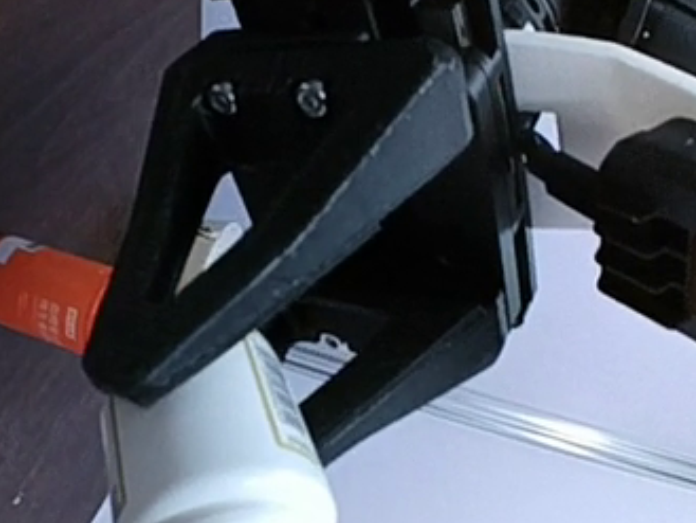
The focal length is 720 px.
Question: What's the distance to the spot at (496, 335) from the camera position?
A. 16.6 cm
B. 71.6 cm
C. 34.4 cm
D. 8.0 cm
Answer: A

Question: Give me the range from the camera to the spot at (555, 483).
A. 23.4 cm
B. 86.2 cm
C. 44.9 cm
Answer: B

Question: Which object lies further away from the lens, the spot at (341, 320) or the spot at (123, 161)?
A. the spot at (123, 161)
B. the spot at (341, 320)
Answer: A

Question: Estimate the distance between the camera and the spot at (680, 30).
A. 9.6 cm
B. 13.8 cm
C. 28.5 cm
D. 19.9 cm
Answer: D

Question: How far apart are the spot at (680, 30) and the spot at (555, 483) in real space, point to point?
A. 76.7 cm
B. 123.5 cm
C. 199.1 cm
D. 47.6 cm
Answer: A

Question: The spot at (623, 11) is how far from the camera?
A. 21.1 cm
B. 6.1 cm
C. 11.3 cm
D. 3.3 cm
Answer: A

